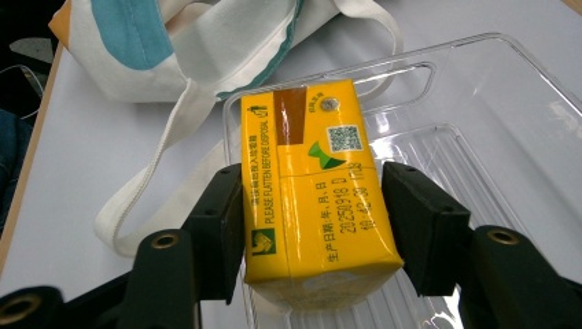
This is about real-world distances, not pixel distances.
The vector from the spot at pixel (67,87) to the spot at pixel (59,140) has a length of 7 cm.
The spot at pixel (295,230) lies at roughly 8 cm from the camera.
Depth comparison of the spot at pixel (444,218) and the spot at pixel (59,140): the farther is the spot at pixel (59,140).
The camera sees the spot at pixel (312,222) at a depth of 8 cm.
